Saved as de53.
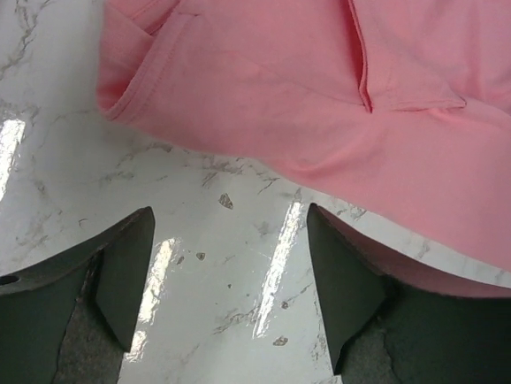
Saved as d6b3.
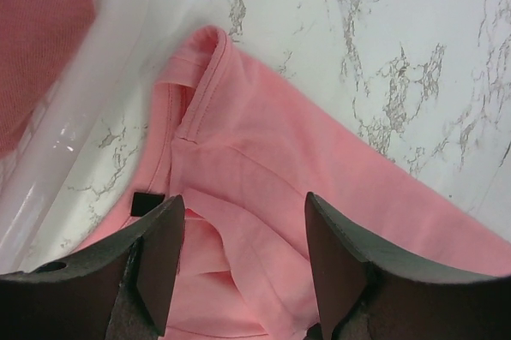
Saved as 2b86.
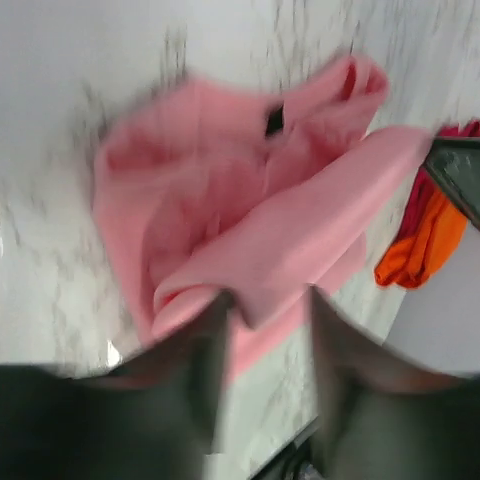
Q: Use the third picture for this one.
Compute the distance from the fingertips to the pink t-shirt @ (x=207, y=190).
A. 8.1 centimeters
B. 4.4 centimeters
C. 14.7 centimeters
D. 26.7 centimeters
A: A.
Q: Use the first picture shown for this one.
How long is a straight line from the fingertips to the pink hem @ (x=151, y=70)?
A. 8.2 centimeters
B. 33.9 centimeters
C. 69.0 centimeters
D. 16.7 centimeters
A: A.
